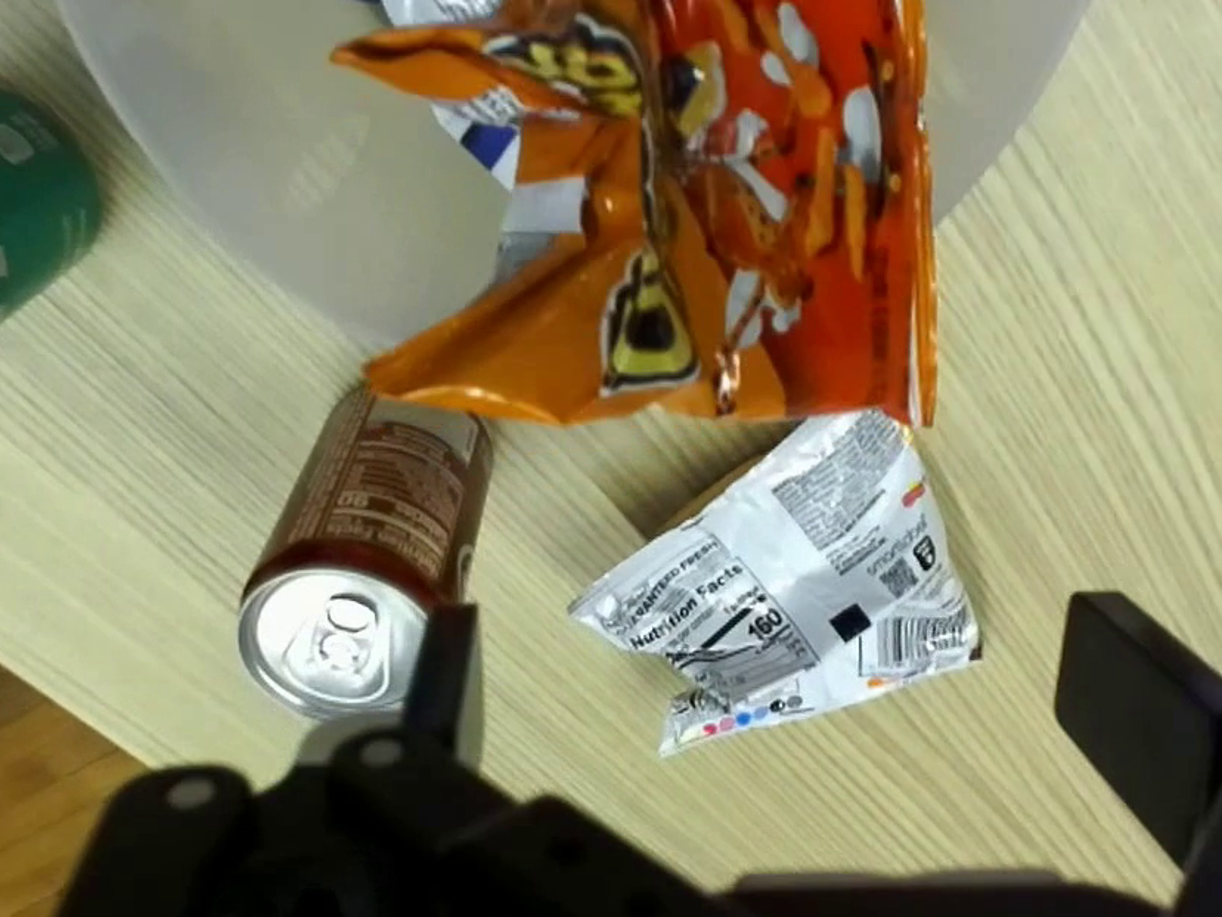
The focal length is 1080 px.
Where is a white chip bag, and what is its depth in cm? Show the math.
Location: (791, 595)
Endpoints: (609, 638), (942, 524)
Apparent size = sqrt((942 - 609)**2 + (638 - 524)**2) = 352 px
True size ~ 11.4 cm
Depth = focal length * true size / apparent size = 1080 * 11.4 / 352 = 35.0 cm
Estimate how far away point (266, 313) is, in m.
0.339
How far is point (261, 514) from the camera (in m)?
0.382
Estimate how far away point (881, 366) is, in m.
0.211
